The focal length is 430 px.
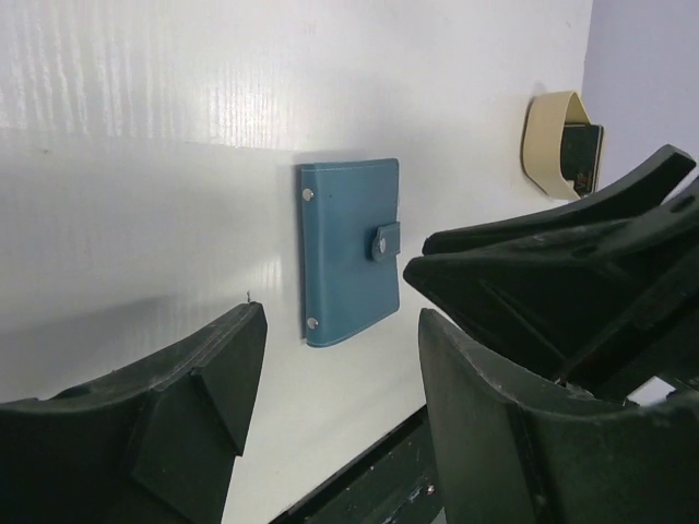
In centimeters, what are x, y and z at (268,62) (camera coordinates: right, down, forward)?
(-4.0, -9.7, 20.6)

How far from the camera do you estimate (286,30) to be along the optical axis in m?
0.21

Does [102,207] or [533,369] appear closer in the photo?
[102,207]

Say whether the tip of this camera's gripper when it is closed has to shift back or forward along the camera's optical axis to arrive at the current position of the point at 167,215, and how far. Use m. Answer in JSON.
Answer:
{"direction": "forward", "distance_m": 0.029}

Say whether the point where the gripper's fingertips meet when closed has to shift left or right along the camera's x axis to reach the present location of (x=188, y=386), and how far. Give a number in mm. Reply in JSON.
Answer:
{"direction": "left", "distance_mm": 28}

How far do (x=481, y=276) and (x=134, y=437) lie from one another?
150 mm

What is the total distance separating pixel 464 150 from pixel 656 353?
0.876 ft

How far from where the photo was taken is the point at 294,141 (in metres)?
0.23

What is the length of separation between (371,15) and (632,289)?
0.692 ft

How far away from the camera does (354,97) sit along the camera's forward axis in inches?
10.10

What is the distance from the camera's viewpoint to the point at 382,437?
0.35 metres

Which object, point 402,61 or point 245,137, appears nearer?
point 245,137

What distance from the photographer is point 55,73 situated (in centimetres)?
14.1

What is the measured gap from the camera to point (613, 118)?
70.2 cm

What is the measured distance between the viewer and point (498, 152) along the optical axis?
0.44 m

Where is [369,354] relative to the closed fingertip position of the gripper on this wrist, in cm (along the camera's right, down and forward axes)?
(1.7, 4.9, 16.2)

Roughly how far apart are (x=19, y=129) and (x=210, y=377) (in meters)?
0.11

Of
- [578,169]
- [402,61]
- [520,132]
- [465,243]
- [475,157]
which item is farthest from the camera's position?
[578,169]

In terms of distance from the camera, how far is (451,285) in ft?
0.64

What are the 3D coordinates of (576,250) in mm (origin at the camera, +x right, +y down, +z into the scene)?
(84, -5, 160)

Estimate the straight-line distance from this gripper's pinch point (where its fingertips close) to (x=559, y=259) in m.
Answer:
0.09

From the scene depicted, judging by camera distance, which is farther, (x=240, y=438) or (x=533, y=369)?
(x=533, y=369)

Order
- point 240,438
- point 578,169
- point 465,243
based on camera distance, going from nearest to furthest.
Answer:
point 240,438
point 465,243
point 578,169

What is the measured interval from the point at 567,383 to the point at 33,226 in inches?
8.07

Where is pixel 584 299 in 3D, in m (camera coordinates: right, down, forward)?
(0.088, 0.013, 0.161)

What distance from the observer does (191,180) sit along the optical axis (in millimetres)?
184

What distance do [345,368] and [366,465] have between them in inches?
3.95
